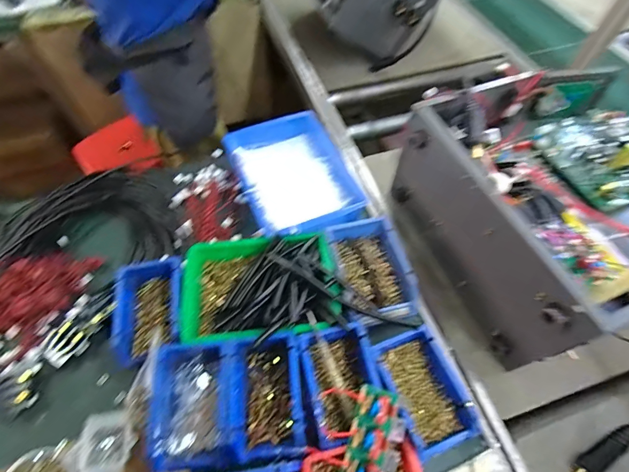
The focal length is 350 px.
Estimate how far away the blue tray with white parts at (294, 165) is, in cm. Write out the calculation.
Edges: (270, 120), (320, 230)
True span ≈ 25.1 cm
Span in the image = √((320 − 270)² + (230 − 120)²) = 121 px
Depth = focal length × true span / span in the image = 350 × 25.1 / 121 = 72.6 cm
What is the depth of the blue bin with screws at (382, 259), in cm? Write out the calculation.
Edges: (361, 220), (404, 317)
True span ≈ 18.6 cm
Span in the image = √((404 − 361)² + (317 − 220)²) = 106 px
Depth = focal length × true span / span in the image = 350 × 18.6 / 106 = 61.4 cm
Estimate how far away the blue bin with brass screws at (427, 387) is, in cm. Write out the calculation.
Edges: (398, 335), (454, 446)
True span ≈ 18.3 cm
Span in the image = √((454 − 398)² + (446 − 335)²) = 124 px
Depth = focal length × true span / span in the image = 350 × 18.3 / 124 = 51.7 cm
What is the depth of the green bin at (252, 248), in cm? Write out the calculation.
Edges: (181, 283), (335, 269)
True span ≈ 26.2 cm
Span in the image = √((335 − 181)² + (283 − 269)²) = 155 px
Depth = focal length × true span / span in the image = 350 × 26.2 / 155 = 59.2 cm
